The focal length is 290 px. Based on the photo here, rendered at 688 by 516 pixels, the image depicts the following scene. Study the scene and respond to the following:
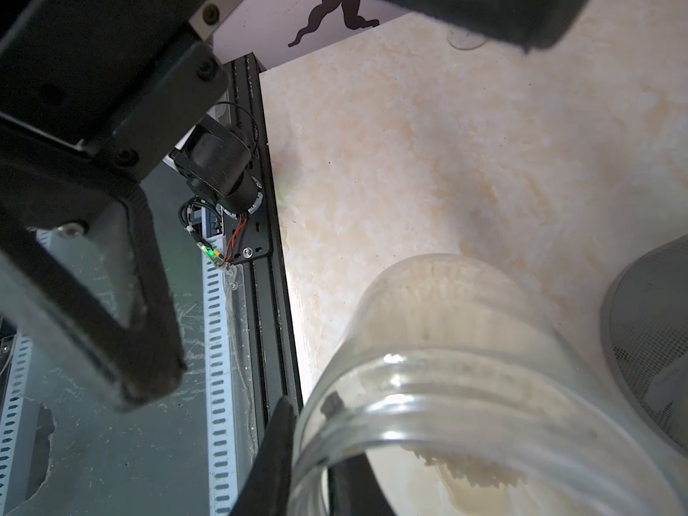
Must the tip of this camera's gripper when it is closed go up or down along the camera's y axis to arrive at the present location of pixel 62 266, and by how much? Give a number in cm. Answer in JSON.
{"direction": "up", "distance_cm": 4.6}

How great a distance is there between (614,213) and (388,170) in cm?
26.7

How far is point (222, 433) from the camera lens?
14.34 inches

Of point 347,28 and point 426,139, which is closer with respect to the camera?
point 426,139

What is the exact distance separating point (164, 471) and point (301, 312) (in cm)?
26.1

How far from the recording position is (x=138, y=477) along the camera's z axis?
0.364 meters

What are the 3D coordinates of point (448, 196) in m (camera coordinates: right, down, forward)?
(0.139, -0.079, 0.410)

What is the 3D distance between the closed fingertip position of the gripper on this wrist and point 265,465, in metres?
0.031

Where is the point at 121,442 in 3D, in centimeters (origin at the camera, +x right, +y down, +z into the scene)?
(-31.3, 24.1, 37.9)

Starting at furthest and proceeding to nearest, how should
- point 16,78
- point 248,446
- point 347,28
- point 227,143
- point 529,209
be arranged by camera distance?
point 347,28, point 529,209, point 248,446, point 227,143, point 16,78

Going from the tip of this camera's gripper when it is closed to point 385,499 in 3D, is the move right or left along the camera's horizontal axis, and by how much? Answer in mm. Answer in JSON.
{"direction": "right", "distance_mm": 18}

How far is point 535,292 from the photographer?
1.191 feet

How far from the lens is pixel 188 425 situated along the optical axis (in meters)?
0.373

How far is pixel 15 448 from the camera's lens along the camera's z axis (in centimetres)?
39.7

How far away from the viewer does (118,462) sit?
372 millimetres

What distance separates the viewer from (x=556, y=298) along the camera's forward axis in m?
0.359

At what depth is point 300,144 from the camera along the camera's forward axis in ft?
1.554

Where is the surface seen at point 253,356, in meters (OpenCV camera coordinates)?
(-0.126, 0.124, 0.385)

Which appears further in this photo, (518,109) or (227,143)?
(518,109)

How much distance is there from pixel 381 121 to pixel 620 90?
30.5 centimetres

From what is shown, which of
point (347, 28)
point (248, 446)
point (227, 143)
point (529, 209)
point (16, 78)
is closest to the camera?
point (16, 78)

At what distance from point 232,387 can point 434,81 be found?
51.9cm

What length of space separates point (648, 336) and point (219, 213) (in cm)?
54.0

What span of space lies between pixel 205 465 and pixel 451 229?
16.73 inches

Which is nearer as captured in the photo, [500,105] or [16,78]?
[16,78]

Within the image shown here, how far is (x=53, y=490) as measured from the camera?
1.226 feet

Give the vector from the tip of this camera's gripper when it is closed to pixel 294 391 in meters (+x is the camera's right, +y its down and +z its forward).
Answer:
(-0.055, 0.110, 0.272)
